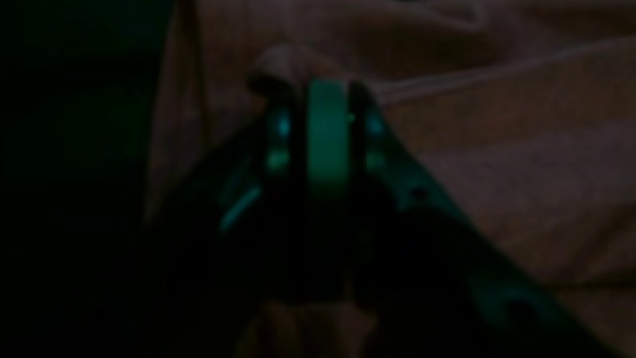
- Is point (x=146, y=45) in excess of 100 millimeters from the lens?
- yes
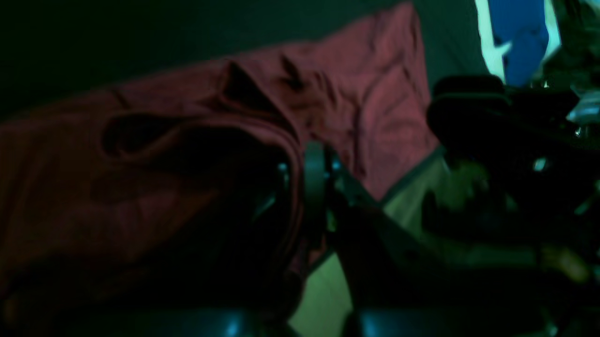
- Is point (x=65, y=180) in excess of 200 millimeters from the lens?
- no
